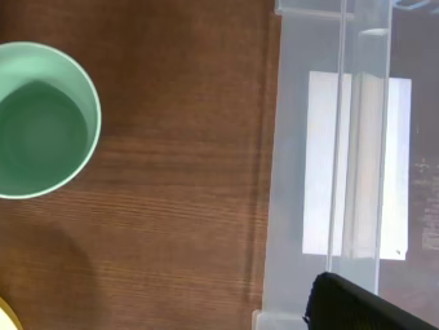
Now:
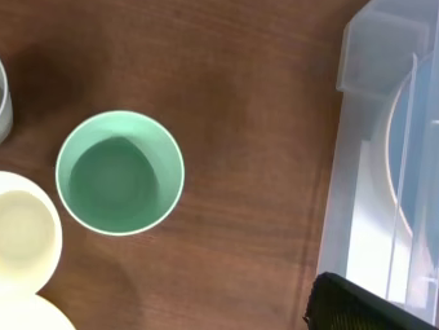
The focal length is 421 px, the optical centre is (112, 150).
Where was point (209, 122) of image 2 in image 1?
[150, 50]
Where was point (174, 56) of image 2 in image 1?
out of view
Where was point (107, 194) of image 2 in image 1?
[39, 152]
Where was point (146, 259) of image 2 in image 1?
[94, 220]
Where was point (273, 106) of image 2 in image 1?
[224, 21]
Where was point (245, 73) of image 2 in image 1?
out of view
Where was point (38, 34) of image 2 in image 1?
out of view
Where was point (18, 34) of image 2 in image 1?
out of view
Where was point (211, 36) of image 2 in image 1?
out of view
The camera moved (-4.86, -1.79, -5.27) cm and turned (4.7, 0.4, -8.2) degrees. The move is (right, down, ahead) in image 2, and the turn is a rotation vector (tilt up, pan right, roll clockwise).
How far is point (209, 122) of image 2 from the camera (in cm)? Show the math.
Match in image 1: (150, 50)
Lens distortion: small
With the camera's turn undone = (150, 50) rotated by (-4.7, -0.4, 8.2) degrees = (158, 92)
Shift in x = 158 - 209 = -51 px
Pixels from centre = 158 - 112 = 46 px
Depth = (focal length * move right - pixels from centre * move ahead) / shift = (421 * (-4.86) - 46 * (-5.27)) / (-51) = (-2046.06 - (-242.42)) / (-51) = -1803.64 / (-51) = 35.4 cm
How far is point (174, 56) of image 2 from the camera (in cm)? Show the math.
Match in image 1: out of view, so can't triangulate
Estimated depth: about 35.8 cm
